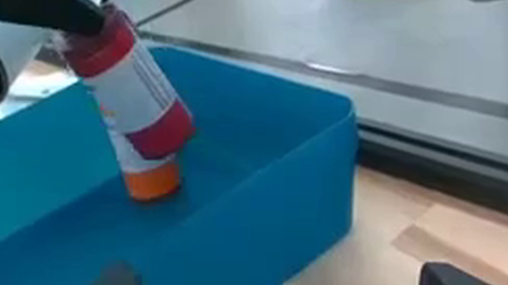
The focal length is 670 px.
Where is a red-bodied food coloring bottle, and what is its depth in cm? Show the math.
Location: (130, 107)
Edges: (103, 107), (156, 68)
Span in the image = √((156 − 103)² + (107 − 68)²) = 66 px
Actual span ≈ 3.2 cm
Distance = focal length × actual span / span in the image = 670 × 3.2 / 66 = 32.5 cm
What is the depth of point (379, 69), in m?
2.394
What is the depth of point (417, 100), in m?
2.149
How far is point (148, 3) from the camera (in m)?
3.725
